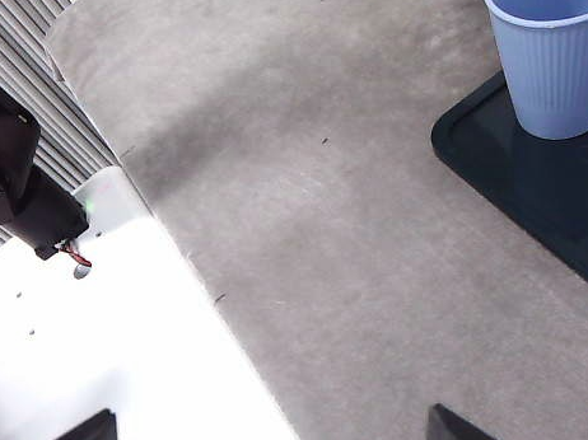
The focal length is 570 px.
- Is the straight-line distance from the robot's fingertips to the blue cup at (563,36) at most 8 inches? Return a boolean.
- False
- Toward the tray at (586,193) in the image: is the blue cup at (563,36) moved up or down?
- Down
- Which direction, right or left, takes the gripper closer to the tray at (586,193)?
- Right
